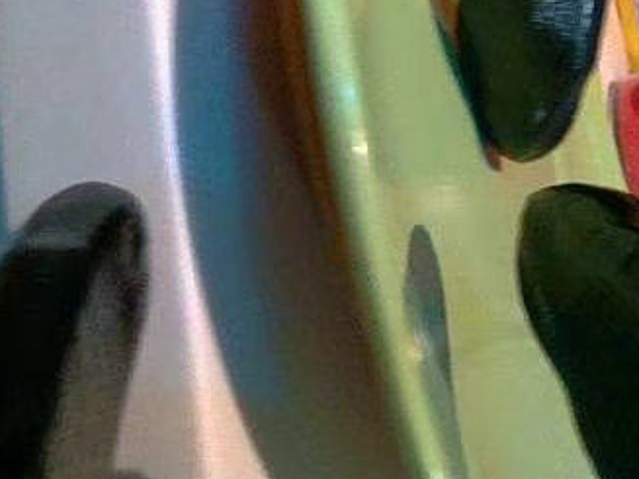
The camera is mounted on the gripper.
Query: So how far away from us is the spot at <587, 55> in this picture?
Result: 0.142 metres
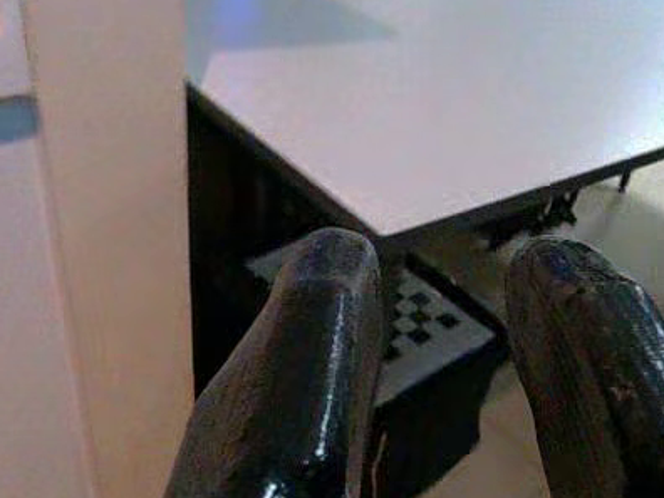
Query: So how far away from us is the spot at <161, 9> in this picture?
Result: 0.411 metres
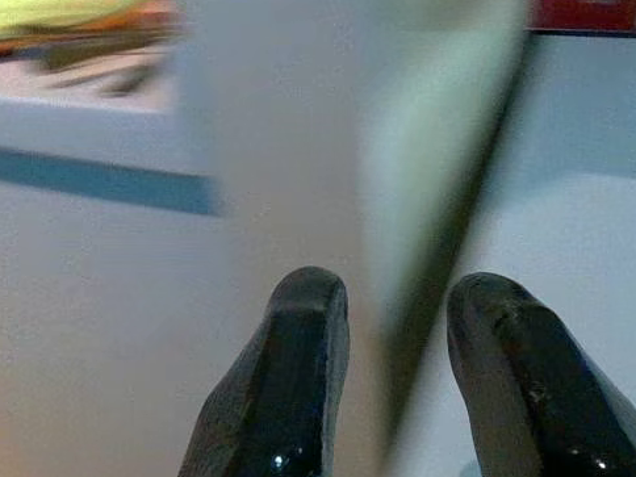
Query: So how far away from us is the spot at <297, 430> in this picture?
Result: 0.060 metres
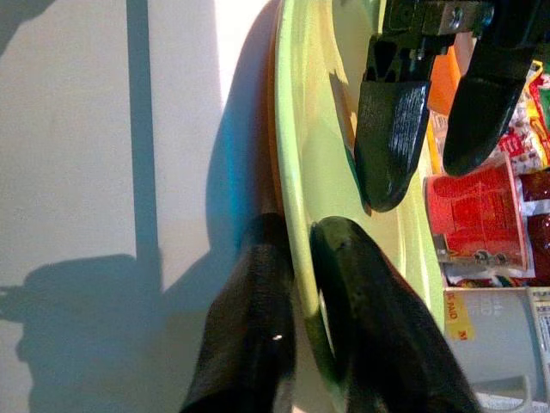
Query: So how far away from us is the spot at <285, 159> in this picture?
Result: 0.088 metres
